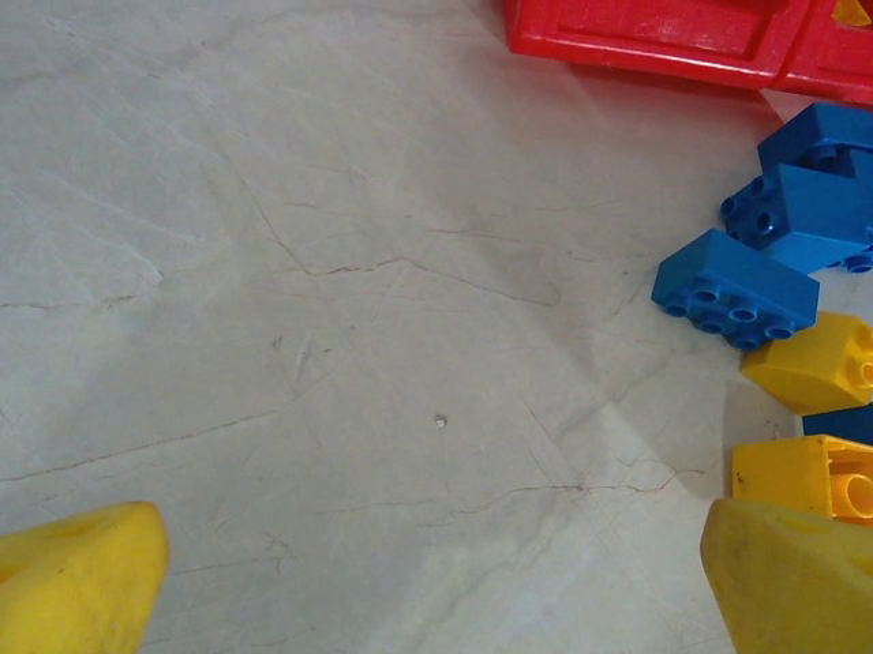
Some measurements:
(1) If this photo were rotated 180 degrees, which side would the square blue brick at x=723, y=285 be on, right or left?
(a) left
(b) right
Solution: a
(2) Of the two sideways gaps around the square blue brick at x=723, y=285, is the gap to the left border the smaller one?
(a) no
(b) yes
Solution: a
